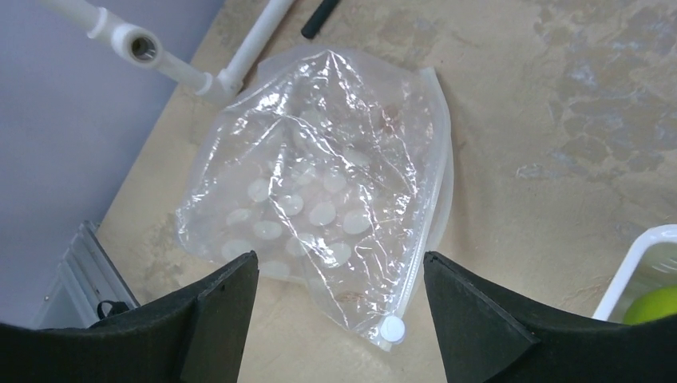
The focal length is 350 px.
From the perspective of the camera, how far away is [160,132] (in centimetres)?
55.8

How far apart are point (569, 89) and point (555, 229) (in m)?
0.116

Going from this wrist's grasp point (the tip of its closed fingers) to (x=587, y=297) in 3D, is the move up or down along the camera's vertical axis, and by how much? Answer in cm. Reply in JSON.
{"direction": "down", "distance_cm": 4.5}

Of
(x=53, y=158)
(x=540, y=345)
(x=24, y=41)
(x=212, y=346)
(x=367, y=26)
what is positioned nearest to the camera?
(x=540, y=345)

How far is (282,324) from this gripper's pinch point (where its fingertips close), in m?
0.243

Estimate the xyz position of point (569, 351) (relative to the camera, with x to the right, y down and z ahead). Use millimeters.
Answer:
(35, 24, 53)

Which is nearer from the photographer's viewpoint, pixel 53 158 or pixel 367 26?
pixel 367 26

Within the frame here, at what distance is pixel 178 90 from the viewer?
56.3 centimetres

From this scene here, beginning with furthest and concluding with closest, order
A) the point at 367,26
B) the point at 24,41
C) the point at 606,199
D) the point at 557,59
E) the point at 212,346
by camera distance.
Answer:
the point at 24,41 > the point at 367,26 > the point at 557,59 > the point at 606,199 > the point at 212,346

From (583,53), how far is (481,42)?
0.086 metres

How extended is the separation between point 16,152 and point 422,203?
0.573m

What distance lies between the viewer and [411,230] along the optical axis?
0.237 metres

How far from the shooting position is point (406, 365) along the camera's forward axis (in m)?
0.289

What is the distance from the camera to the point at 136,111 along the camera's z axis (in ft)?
1.852

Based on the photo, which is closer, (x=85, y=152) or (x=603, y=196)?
(x=603, y=196)

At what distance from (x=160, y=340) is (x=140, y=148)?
62.5 cm

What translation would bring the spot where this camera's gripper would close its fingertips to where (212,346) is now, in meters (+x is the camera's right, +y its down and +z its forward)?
(-0.035, 0.016, -0.053)

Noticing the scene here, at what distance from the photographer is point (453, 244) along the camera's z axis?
296 mm

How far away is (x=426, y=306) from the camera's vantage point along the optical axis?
0.962 feet

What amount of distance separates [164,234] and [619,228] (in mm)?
515

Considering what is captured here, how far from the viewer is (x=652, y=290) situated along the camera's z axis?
0.202 m

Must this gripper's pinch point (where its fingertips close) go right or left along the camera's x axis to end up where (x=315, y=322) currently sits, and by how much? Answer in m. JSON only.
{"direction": "left", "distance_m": 0.027}

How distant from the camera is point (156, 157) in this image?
1.792ft

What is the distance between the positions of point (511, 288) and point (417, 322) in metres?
0.081

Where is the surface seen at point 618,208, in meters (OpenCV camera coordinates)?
(0.196, 0.009, 0.246)

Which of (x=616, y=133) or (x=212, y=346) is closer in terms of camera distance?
(x=212, y=346)

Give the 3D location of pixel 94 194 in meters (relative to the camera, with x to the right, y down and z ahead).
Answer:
(-0.422, -0.004, 0.579)
